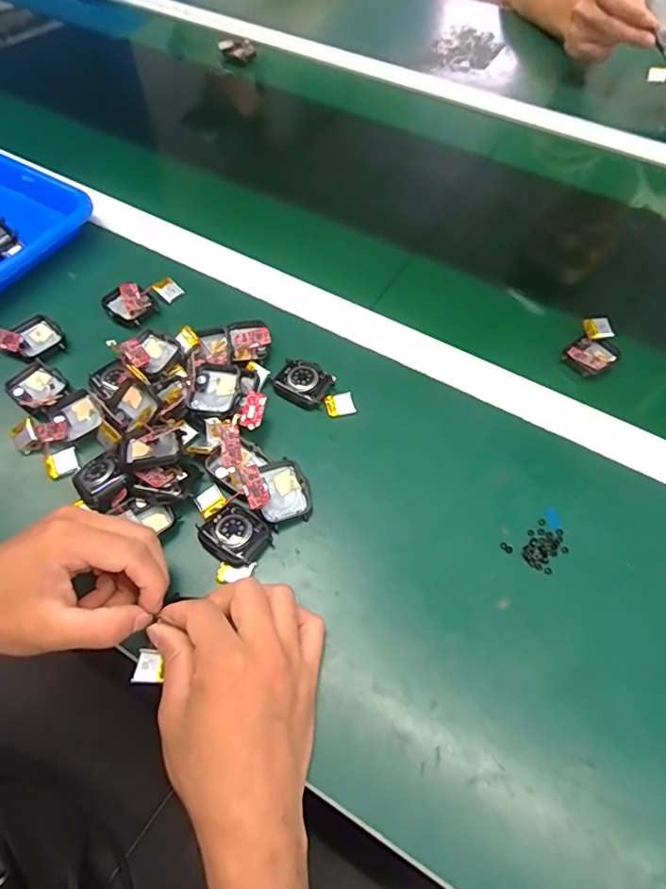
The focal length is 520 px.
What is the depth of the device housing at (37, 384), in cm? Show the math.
Edge pixels: (17, 405), (56, 369)
Actual span: about 4.3 cm
Apparent span = sqrt((56 - 17)^2 + (405 - 369)^2) = 53 px
Depth = focal length * actual span / apparent span = 520 * 4.3 / 53 = 42.2 cm
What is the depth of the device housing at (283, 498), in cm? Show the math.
Edge pixels: (285, 458), (285, 523)
Actual span: about 4.7 cm
Apparent span = 523 - 458 = 65 px
Depth = focal length * actual span / apparent span = 520 * 4.7 / 65 = 37.6 cm
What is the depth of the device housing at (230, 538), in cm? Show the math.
Edge pixels: (209, 518), (258, 559)
Actual span: about 4.4 cm
Apparent span = sqrt((258 - 209)^2 + (559 - 518)^2) = 64 px
Depth = focal length * actual span / apparent span = 520 * 4.4 / 64 = 35.8 cm
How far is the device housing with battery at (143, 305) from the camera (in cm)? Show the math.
Edge pixels: (111, 319), (170, 278)
Actual span: about 6.6 cm
Apparent span = sqrt((170 - 111)^2 + (319 - 278)^2) = 72 px
Depth = focal length * actual span / apparent span = 520 * 6.6 / 72 = 47.7 cm
